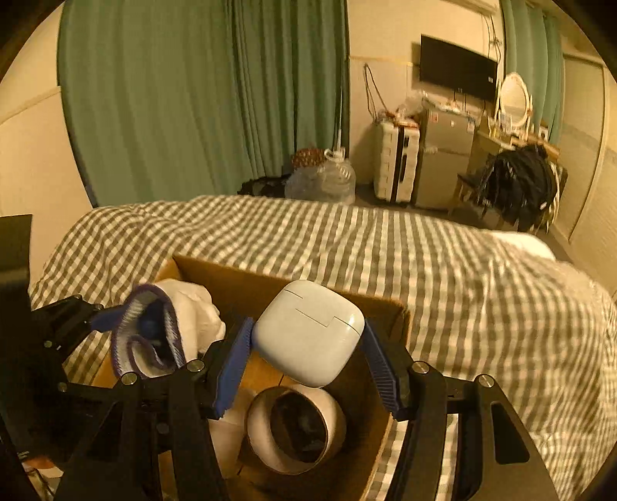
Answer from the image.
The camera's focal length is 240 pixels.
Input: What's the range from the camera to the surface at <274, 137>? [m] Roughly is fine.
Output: 2.0 m
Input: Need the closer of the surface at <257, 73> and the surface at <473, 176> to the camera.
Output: the surface at <473, 176>
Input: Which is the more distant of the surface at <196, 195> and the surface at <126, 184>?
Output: the surface at <196, 195>
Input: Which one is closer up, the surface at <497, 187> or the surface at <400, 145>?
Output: the surface at <497, 187>
